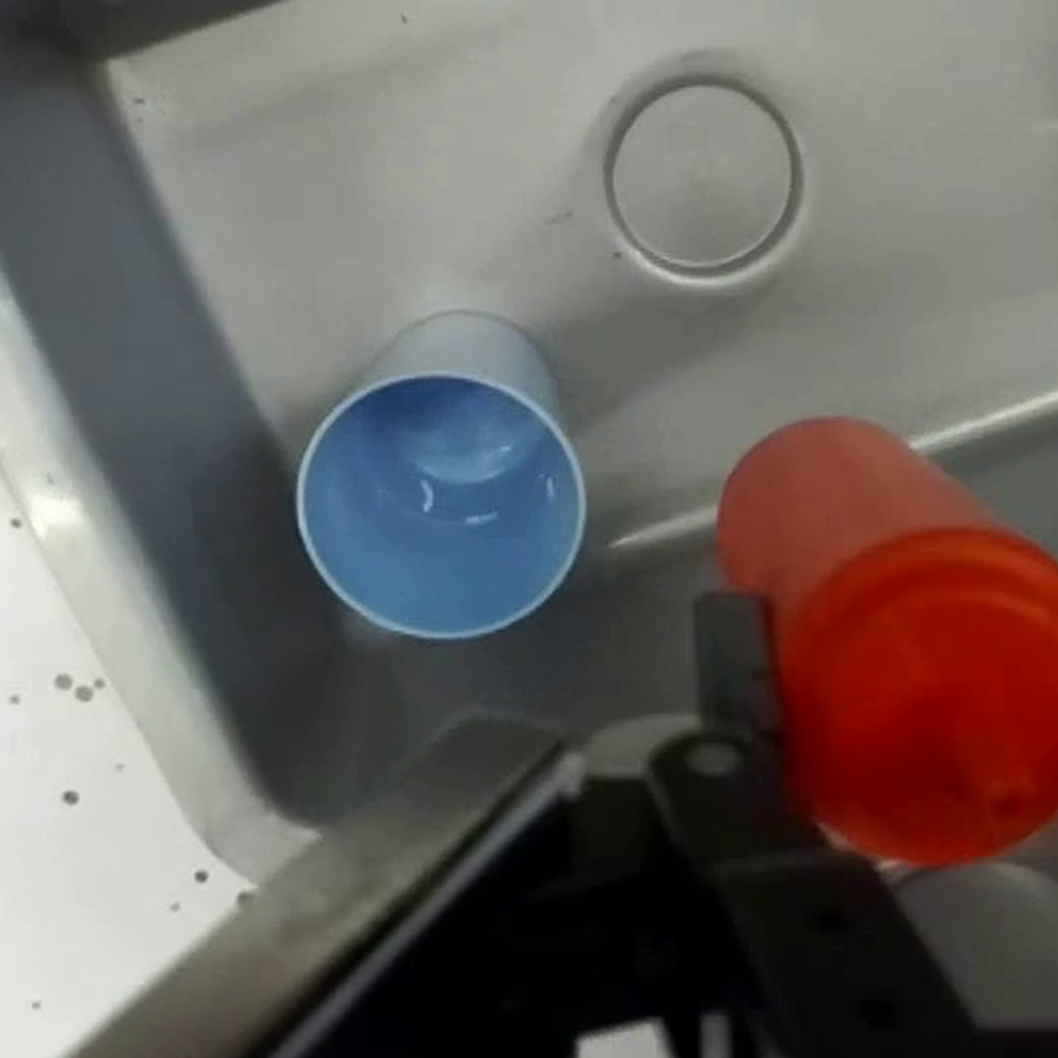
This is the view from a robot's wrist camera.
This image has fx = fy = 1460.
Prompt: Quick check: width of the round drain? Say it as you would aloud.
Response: Four centimetres

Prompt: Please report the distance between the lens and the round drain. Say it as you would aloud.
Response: Thirty centimetres

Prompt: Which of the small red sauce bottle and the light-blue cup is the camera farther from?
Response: The light-blue cup

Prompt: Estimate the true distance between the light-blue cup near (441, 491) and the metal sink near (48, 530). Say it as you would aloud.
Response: Seven centimetres

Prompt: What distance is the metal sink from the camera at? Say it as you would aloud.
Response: Twenty-four centimetres

